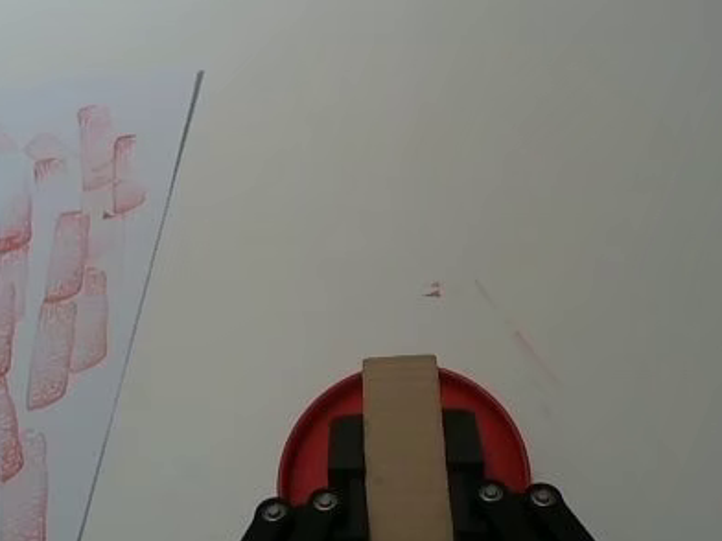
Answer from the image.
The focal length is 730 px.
Guess how far the surface at (x=277, y=356) is from the lens. No need to be exact.
~22 centimeters

What's the depth of the surface at (x=128, y=234) in this frame? No need to be exact.
~26 centimeters

Find the distance between the surface at (x=34, y=346) and the camera. No need to be exact.
~24 centimeters

